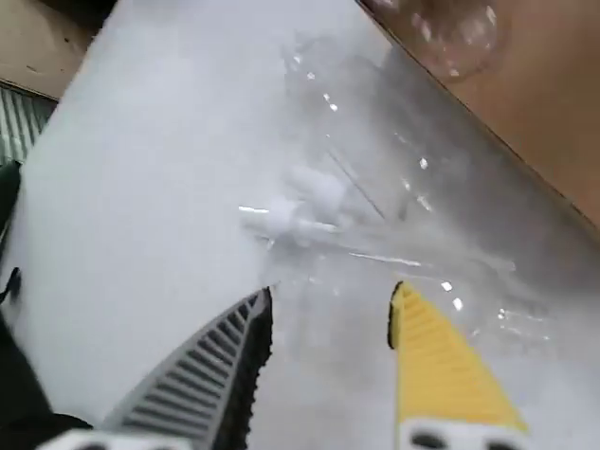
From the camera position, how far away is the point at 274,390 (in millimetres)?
203

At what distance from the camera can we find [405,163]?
0.608 feet

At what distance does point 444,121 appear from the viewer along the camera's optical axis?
0.589 feet

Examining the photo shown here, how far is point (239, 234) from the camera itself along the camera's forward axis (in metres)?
0.222

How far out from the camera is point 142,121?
10.49 inches

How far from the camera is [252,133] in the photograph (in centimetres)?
22.5

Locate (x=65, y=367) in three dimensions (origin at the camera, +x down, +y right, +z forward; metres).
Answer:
(0.092, -0.151, 0.276)

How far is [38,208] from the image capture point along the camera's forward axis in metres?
0.311

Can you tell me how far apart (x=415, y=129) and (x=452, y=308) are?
0.249 ft

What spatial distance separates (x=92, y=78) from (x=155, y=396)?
0.274 m

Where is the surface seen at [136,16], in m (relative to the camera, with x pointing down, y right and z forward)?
(-0.136, -0.107, 0.278)

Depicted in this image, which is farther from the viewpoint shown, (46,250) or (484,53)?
(46,250)

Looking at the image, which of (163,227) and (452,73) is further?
(163,227)

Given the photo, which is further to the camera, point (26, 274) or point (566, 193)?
point (26, 274)

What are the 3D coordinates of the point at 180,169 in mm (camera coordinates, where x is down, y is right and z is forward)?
(-32, -69, 247)

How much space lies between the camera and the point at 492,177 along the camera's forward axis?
16.9 cm

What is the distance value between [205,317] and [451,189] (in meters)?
0.139

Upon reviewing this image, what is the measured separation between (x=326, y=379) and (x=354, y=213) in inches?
2.94

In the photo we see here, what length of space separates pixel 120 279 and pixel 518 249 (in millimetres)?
216

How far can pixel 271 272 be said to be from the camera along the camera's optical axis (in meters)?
0.211

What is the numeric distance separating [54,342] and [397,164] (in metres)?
0.251
